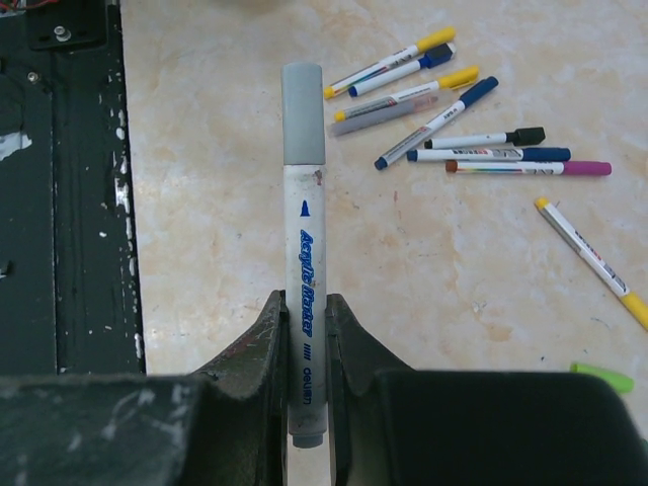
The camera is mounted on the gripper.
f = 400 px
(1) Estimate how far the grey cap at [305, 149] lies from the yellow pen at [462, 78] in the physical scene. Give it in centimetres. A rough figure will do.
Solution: 30 centimetres
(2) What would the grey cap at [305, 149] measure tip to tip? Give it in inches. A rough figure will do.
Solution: It's about 1 inch long.
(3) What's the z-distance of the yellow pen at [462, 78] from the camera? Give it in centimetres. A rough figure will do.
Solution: Looks like 36 centimetres.
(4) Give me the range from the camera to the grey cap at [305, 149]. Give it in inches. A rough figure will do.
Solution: 5 inches from the camera.
